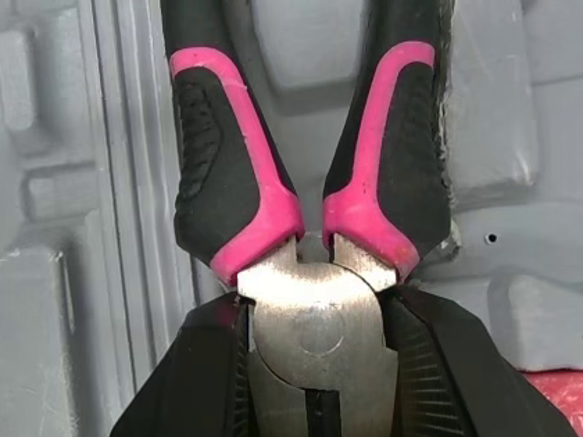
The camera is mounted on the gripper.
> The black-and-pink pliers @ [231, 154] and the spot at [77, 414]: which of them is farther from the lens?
The spot at [77, 414].
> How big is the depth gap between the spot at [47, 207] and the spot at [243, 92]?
Approx. 1.2 inches.
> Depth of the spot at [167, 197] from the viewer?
Approx. 4.7 inches.
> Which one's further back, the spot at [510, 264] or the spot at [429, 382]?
The spot at [510, 264].
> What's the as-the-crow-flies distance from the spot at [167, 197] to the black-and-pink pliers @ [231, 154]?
Approx. 1.3 inches.
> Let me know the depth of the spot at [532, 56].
Approx. 4.8 inches.
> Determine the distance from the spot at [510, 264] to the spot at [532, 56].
Approx. 1.8 inches.
